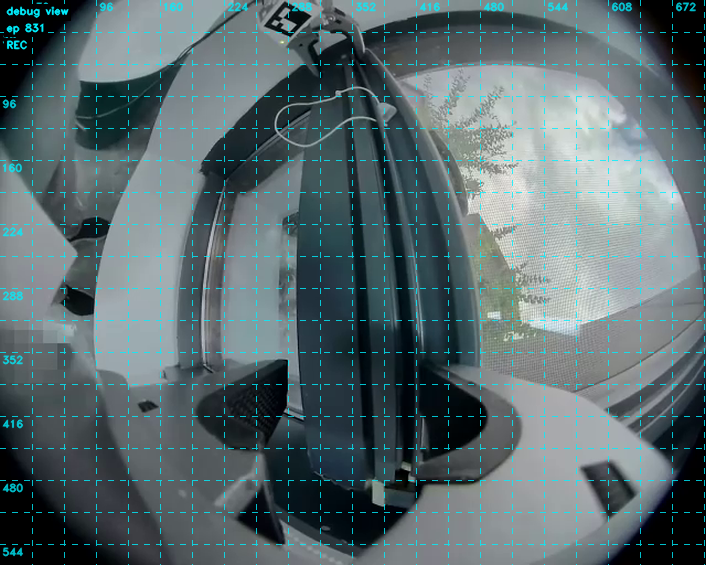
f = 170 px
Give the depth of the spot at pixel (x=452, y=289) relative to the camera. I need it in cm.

Approx. 9.7 cm.

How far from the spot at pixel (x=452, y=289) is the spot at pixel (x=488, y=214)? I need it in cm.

Approx. 11.4 cm.

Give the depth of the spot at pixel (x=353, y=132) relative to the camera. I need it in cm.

Approx. 12.9 cm.

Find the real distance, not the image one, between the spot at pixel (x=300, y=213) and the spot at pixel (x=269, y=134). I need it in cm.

Approx. 51.9 cm.

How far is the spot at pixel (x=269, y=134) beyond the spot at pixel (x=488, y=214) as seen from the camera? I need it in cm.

Approx. 27.1 cm.

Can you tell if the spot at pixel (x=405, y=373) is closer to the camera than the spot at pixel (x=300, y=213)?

Yes.

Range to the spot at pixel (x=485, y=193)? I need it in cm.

Approx. 13.9 cm.

